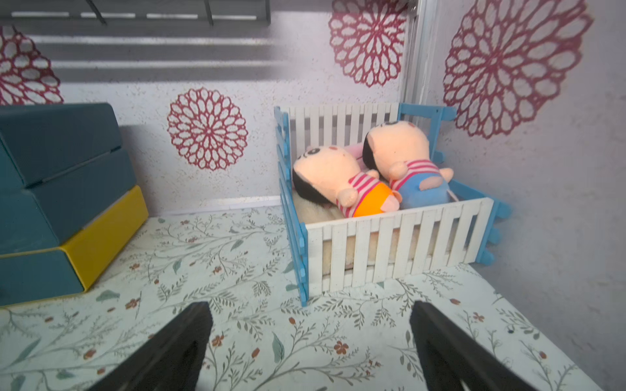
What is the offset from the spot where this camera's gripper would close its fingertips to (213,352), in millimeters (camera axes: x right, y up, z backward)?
(-107, -113, -143)

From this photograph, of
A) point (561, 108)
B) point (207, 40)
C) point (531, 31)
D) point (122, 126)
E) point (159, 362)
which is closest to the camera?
point (159, 362)

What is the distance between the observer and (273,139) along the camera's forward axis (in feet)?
1.721

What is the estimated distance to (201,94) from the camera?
0.468 meters

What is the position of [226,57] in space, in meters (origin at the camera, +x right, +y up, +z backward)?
(-0.174, 0.258, -0.451)

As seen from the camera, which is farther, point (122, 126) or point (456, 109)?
point (122, 126)

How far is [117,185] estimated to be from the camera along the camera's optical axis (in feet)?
1.278

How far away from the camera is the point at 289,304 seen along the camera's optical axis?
28.9 centimetres

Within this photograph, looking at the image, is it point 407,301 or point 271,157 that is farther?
point 271,157

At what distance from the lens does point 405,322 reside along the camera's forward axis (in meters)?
0.268

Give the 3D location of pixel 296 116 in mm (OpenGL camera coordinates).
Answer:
(-30, 154, -482)

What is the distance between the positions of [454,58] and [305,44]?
0.286 meters

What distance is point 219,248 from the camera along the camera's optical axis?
0.394 m

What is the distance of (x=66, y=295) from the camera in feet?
0.993

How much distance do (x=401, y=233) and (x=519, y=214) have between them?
168 millimetres

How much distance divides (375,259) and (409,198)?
3.96 inches

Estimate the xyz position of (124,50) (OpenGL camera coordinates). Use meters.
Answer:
(-0.360, 0.255, -0.421)

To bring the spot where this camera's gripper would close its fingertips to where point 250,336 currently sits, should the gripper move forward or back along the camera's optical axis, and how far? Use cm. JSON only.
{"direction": "forward", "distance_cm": 15.9}

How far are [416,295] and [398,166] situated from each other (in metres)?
0.173

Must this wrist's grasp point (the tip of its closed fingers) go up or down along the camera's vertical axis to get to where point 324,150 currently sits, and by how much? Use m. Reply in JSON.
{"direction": "up", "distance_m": 0.113}

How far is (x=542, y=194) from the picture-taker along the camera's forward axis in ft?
0.890

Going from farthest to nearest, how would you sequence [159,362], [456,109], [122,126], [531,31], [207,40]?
[122,126], [207,40], [456,109], [531,31], [159,362]

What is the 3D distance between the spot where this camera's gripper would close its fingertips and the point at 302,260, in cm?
17.6

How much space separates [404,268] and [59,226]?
46.2 centimetres

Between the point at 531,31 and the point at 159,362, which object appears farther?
the point at 531,31

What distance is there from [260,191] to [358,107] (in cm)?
30.5

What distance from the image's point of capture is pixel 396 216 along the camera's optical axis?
0.280 meters
